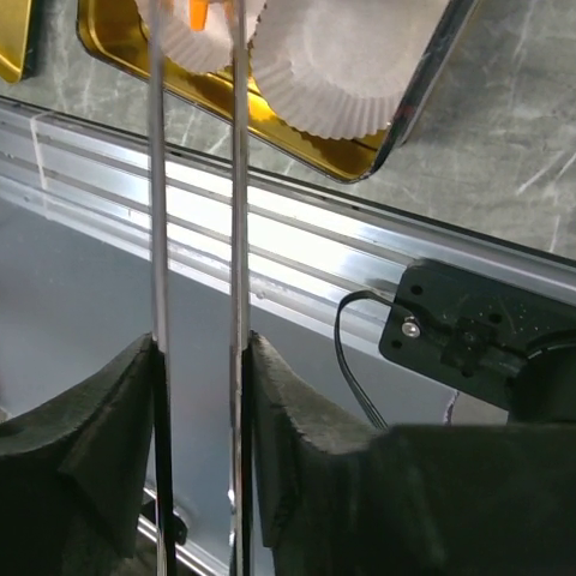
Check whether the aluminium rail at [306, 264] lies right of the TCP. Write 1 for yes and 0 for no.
1
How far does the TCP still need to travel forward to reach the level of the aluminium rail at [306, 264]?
4.8 inches
